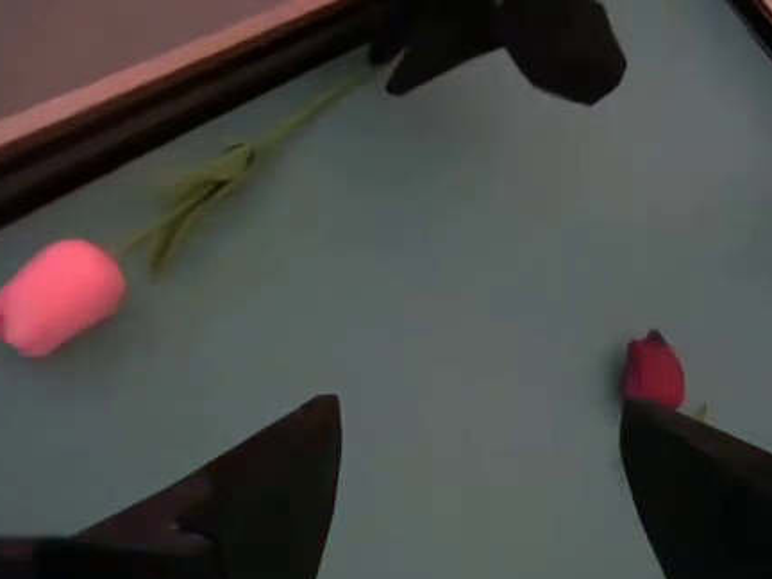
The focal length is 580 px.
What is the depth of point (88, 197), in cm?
25.1
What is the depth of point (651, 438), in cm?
9.4
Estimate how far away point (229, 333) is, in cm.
25.9
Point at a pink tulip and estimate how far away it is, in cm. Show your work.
Position in the image: (65, 292)
Endpoints: (11, 346), (104, 254)
Size in pixels = √((104 − 11)² + (346 − 254)²) = 131 px
True size ≈ 4.6 cm
Depth = focal length × true size ÷ size in pixels = 580 × 4.6 ÷ 131 = 20.4 cm
